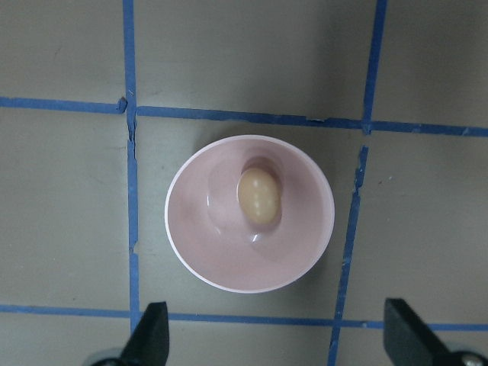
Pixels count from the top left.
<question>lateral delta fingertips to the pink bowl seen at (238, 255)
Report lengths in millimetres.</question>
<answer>left 21</answer>
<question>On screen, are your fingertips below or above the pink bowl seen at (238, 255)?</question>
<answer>Below.</answer>
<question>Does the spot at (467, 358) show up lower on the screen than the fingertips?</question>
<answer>Yes.</answer>
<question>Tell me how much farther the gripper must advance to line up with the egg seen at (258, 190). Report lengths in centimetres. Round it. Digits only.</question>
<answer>18</answer>
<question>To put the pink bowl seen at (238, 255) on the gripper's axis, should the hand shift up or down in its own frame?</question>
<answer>down</answer>
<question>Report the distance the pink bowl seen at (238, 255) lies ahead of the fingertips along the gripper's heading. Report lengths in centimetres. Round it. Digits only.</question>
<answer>20</answer>
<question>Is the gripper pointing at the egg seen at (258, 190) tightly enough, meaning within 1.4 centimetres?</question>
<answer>No.</answer>
